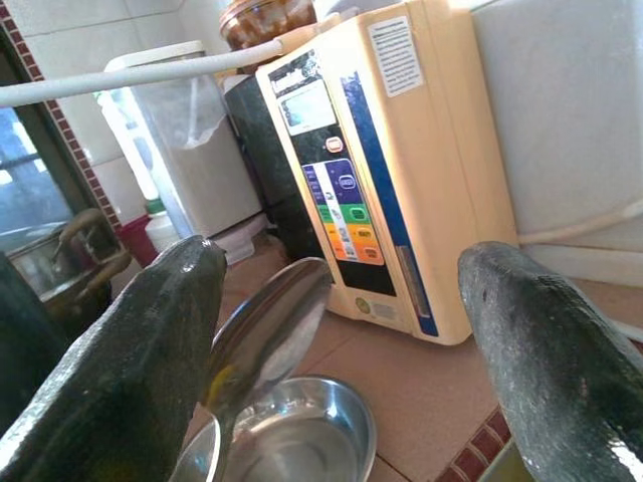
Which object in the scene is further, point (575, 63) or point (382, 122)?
point (575, 63)

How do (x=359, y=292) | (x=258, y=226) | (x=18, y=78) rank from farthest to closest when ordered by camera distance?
(x=18, y=78) > (x=258, y=226) > (x=359, y=292)

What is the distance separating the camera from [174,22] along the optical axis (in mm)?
861

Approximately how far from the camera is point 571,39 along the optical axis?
1.064ft

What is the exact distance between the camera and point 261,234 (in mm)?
483

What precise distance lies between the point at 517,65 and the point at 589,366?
14.84 inches

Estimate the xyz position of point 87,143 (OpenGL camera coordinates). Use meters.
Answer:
(-0.461, 0.181, -0.782)

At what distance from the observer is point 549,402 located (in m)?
0.065

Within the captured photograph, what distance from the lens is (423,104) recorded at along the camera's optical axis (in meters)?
0.306

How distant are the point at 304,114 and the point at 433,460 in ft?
0.944

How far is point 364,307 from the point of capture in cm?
41.3

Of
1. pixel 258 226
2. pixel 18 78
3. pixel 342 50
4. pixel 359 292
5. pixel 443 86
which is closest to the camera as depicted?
pixel 342 50

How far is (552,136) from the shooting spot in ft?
1.199

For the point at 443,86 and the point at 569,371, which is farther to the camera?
the point at 443,86

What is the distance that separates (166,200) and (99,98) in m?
0.169

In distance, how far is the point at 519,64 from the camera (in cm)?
36.2

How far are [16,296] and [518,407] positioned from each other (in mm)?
454

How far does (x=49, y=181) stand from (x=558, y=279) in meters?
0.926

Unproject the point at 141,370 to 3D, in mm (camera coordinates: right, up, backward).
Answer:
(-26, -20, -58)

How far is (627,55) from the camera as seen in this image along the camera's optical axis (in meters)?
0.302

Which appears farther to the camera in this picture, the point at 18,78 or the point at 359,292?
the point at 18,78

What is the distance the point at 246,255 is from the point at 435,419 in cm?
26.0

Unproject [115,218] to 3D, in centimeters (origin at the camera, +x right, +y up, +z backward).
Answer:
(-42.0, 3.4, -80.8)
